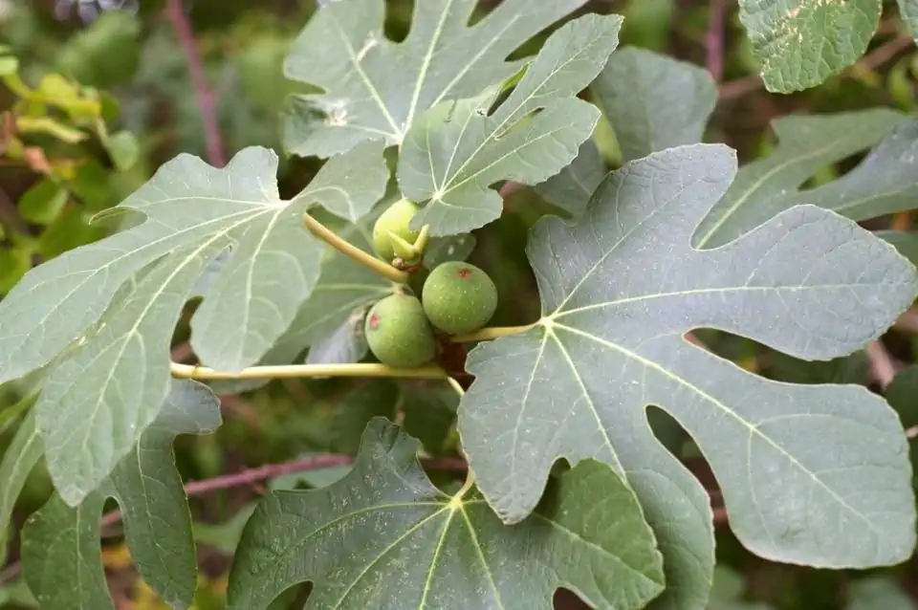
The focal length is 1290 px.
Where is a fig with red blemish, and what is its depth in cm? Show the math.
Pixel: (400, 332)
Endpoints: (379, 301), (422, 363)
Apparent size = √((422 − 379)² + (363 − 301)²) = 75 px
Real size ≈ 2.9 cm
Depth = focal length × real size / apparent size = 1290 × 2.9 / 75 = 49.9 cm
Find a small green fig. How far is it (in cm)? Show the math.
Pixel: (459, 297)
Endpoints: (424, 288), (496, 308)
Apparent size = √((496 − 424)² + (308 − 288)²) = 75 px
Real size ≈ 2.9 cm
Depth = focal length × real size / apparent size = 1290 × 2.9 / 75 = 49.9 cm
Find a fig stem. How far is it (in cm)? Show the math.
Pixel: (309, 372)
Endpoints: (171, 372), (445, 372)
Apparent size = 445 − 171 = 274 px
Real size ≈ 10.7 cm
Depth = focal length × real size / apparent size = 1290 × 10.7 / 274 = 50.4 cm
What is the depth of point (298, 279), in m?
0.413
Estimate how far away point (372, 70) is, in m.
0.591
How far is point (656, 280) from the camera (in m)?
0.472
